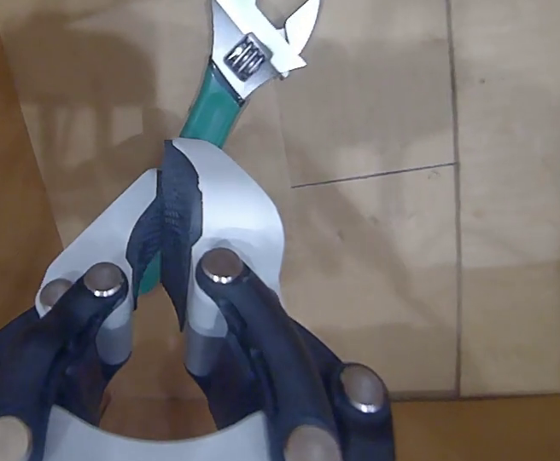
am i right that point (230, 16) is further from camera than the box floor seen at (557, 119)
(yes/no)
No
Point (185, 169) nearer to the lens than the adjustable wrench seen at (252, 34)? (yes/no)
Yes
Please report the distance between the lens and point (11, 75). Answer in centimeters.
15
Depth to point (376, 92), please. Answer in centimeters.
16
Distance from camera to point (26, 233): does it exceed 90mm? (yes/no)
Yes
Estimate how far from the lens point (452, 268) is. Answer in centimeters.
19
